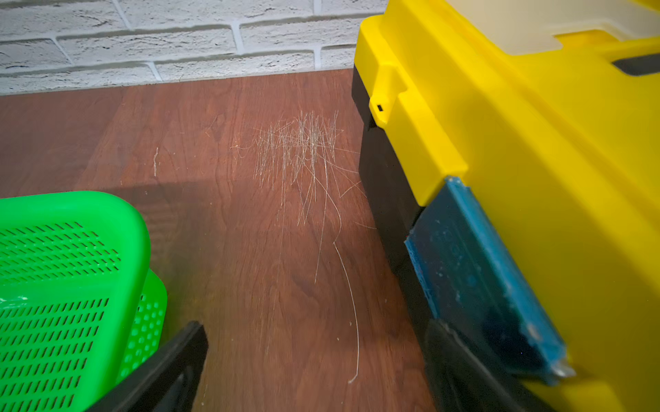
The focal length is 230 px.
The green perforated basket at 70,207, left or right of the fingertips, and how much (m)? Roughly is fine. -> 0.18 meters to the left
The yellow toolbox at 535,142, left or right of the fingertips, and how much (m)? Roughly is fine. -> 0.07 meters to the right
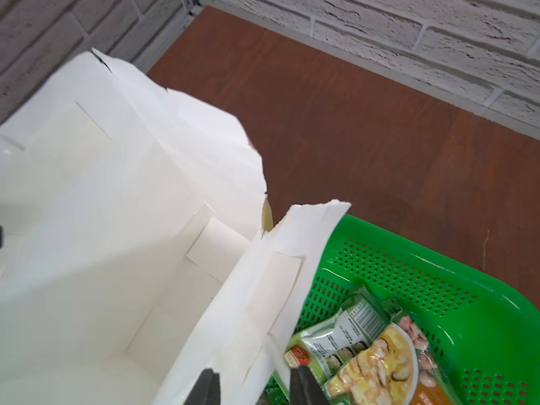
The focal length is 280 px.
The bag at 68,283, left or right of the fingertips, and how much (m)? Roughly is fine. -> 0.16 meters to the left
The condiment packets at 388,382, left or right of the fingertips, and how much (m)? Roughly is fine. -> 0.13 meters to the right
